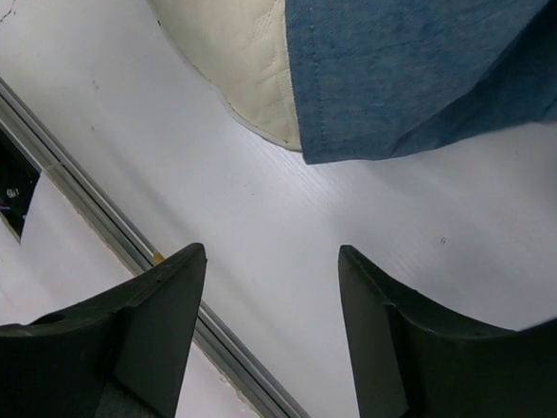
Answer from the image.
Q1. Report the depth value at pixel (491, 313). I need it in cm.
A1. 22.5

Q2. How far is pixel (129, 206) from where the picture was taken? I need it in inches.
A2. 13.7

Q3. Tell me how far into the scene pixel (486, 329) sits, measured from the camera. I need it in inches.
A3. 2.7

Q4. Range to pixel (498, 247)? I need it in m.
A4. 0.212

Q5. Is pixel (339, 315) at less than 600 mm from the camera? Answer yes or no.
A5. Yes

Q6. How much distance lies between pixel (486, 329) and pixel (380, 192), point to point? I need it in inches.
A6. 6.8

